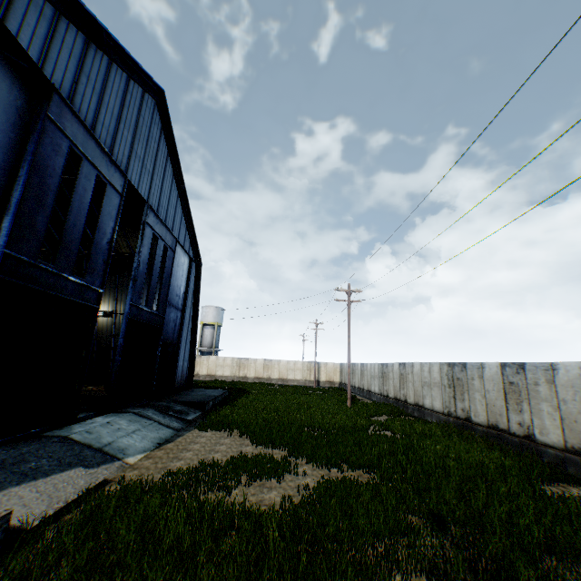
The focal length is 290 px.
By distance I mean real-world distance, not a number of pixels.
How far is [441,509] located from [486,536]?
0.85 meters

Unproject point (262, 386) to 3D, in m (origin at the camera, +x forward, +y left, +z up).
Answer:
(37.34, 3.56, -12.31)

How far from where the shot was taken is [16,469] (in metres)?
6.67

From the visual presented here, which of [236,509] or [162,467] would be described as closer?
[236,509]

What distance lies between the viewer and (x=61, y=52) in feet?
30.9

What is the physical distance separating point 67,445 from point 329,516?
25.6ft

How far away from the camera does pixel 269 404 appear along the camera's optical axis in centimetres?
2064

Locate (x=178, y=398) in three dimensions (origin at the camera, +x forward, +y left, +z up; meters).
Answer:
(18.66, 7.20, -6.97)

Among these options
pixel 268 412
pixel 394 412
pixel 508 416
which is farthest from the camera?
pixel 394 412

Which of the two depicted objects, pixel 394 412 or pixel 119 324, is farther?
pixel 119 324

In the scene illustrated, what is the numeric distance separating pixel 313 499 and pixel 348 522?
1.13 meters

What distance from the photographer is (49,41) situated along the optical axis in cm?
895

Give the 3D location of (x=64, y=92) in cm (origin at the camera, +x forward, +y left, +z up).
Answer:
(967, 751, 660)

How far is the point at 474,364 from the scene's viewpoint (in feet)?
47.7

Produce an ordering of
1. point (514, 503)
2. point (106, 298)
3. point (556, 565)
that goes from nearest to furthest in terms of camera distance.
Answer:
point (556, 565) < point (514, 503) < point (106, 298)

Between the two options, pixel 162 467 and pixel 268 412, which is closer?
pixel 162 467

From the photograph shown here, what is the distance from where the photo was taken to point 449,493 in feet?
24.9

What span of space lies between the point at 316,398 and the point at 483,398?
539 inches

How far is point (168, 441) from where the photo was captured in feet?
37.8

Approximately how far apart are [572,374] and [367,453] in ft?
24.1

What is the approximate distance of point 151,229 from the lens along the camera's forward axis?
16.2 m

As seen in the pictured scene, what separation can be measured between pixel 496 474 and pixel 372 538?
18.8 ft

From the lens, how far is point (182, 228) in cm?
2147
